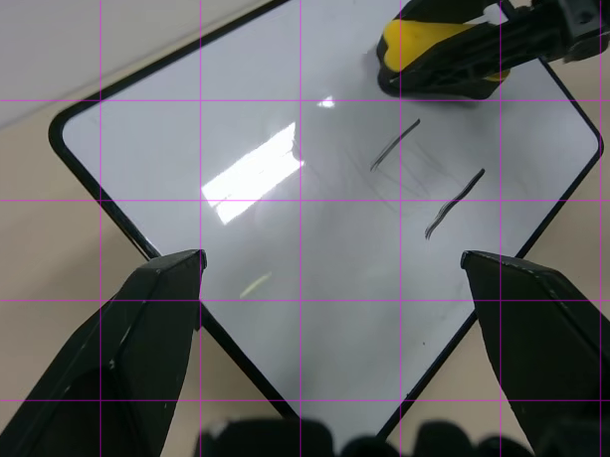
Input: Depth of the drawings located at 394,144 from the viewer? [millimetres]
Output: 208 mm
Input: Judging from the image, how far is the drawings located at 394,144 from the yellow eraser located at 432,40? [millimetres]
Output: 55 mm
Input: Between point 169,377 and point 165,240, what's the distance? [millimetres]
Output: 89 mm
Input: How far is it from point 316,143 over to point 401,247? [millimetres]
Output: 66 mm
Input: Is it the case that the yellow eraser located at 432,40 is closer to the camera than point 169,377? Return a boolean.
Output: false
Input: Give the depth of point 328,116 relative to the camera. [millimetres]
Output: 197 mm
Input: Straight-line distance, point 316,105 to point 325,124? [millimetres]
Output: 11 mm
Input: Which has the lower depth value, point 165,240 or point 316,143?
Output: point 165,240
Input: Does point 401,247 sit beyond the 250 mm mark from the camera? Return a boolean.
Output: false
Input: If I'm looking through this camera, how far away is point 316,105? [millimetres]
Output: 196 mm
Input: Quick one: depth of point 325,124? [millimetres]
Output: 196 mm
